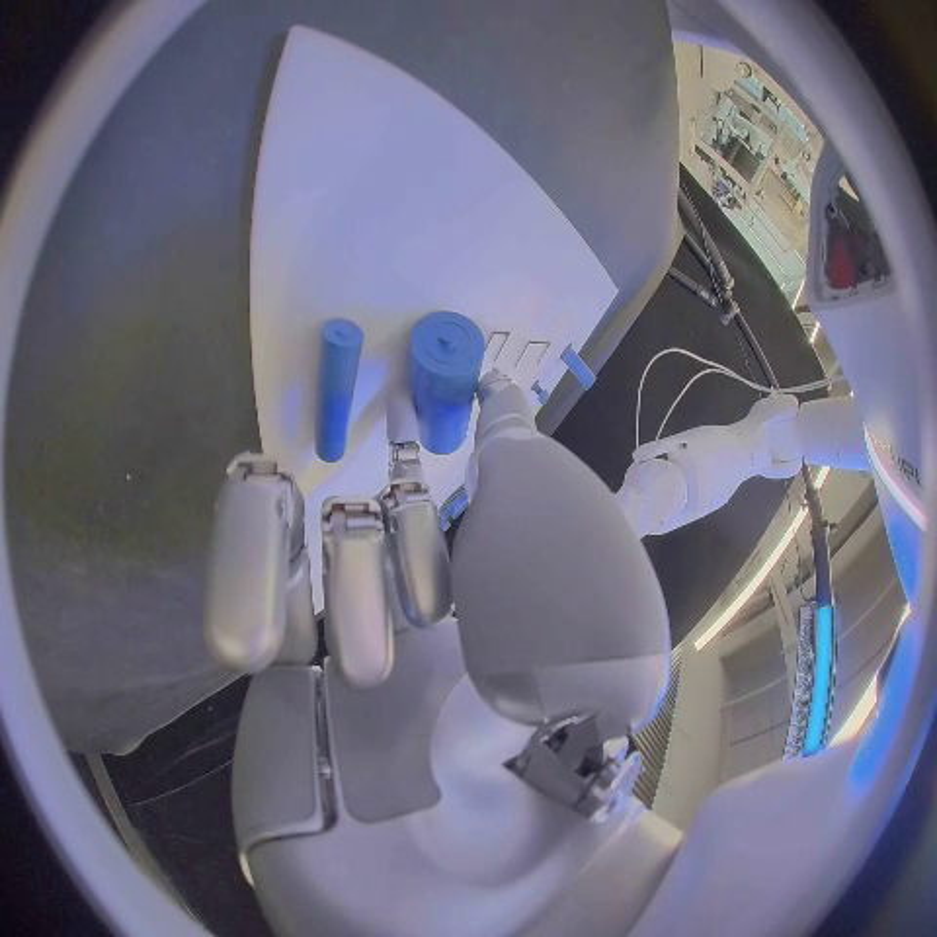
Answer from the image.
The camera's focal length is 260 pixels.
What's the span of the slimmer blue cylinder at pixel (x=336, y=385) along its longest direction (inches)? It measures roughly 1.9in.
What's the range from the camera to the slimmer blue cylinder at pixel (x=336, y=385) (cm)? 8.2cm, roughly.
